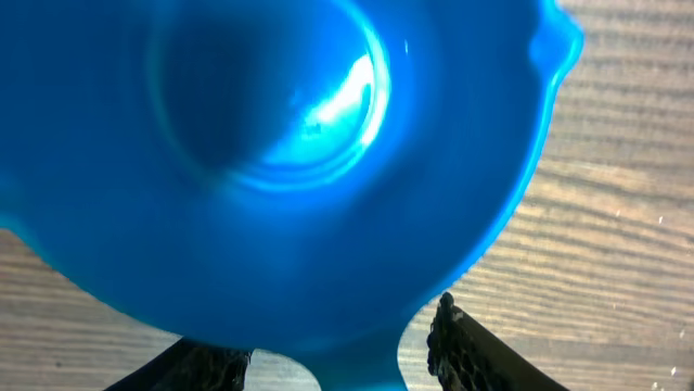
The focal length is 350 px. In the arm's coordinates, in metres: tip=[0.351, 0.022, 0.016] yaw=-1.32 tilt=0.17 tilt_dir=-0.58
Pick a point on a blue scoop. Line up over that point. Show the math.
Blue scoop: pixel (271, 151)
Going straight down, the gripper lands at: (336, 271)
Error right in the picture ~ -0.019 m
Error up in the picture ~ 0.042 m
Picture right, in the arm's axes = (cos(yaw), sin(yaw)) = (cos(-1.32), sin(-1.32)) = (0.248, -0.969)
Picture up, in the arm's axes = (-sin(yaw), cos(yaw)) = (0.969, 0.248)
Move = error right * picture right + error up * picture up = -0.019 * (0.248, -0.969) + 0.042 * (0.969, 0.248) = (0.036, 0.029) m
Target = tip + move = (0.351, 0.022) + (0.036, 0.029) = (0.387, 0.051) m
Length of the move = sqrt(0.036**2 + 0.029**2) = 0.046 m
Lined up before the move (within 0.02 m)? 0.046 >= 0.02, so no
